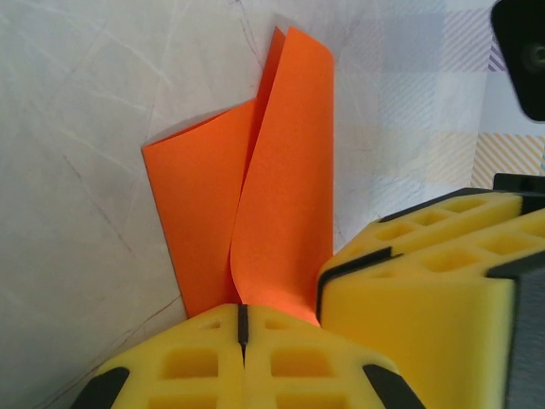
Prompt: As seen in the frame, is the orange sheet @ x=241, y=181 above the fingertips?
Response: yes

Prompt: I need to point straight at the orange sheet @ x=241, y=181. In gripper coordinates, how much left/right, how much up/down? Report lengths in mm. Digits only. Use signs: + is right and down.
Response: [-1, -33]

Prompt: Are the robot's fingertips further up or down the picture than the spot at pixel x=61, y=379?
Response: up

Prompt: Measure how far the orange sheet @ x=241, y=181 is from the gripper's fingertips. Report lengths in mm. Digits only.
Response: 36

